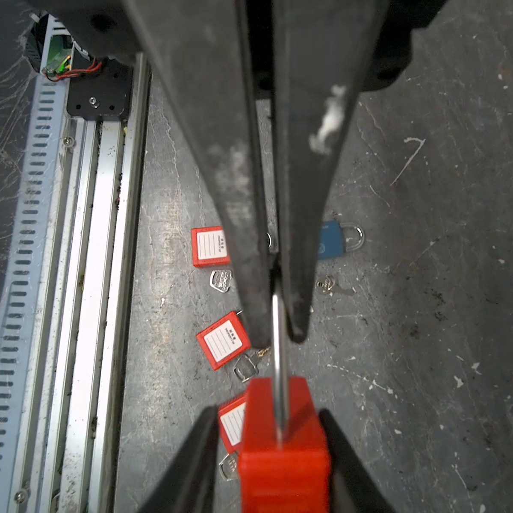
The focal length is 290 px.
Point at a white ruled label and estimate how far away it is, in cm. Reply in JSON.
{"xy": [222, 340], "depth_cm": 29.0}
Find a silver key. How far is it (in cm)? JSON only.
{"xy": [220, 276], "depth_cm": 31.9}
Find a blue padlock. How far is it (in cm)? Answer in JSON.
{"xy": [334, 246], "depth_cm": 31.0}
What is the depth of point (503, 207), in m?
0.330
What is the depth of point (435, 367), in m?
0.304
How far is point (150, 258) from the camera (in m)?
0.324
